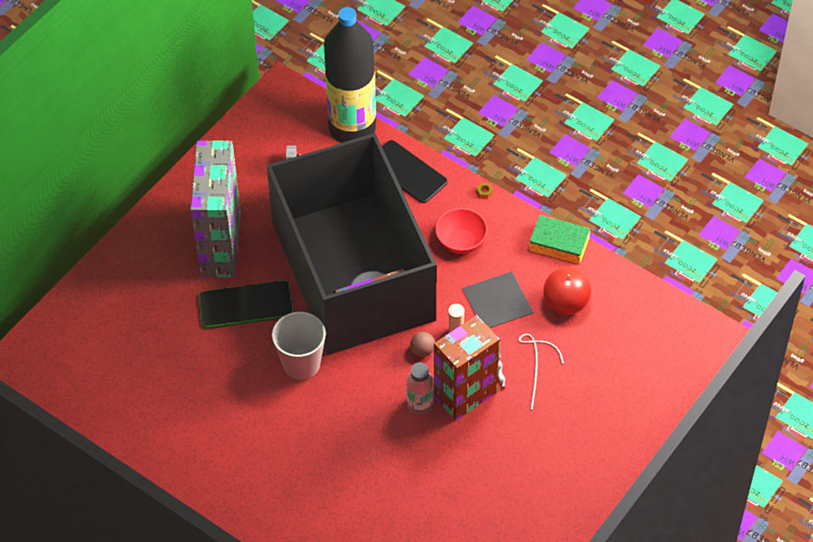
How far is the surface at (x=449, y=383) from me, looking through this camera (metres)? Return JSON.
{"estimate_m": 3.49}
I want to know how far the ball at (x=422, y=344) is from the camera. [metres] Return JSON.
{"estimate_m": 3.60}
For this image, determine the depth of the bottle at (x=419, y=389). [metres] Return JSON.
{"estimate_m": 3.50}
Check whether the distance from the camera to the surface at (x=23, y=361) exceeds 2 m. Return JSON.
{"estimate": true}
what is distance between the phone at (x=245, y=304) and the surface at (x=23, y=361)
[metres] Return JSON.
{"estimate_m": 0.39}
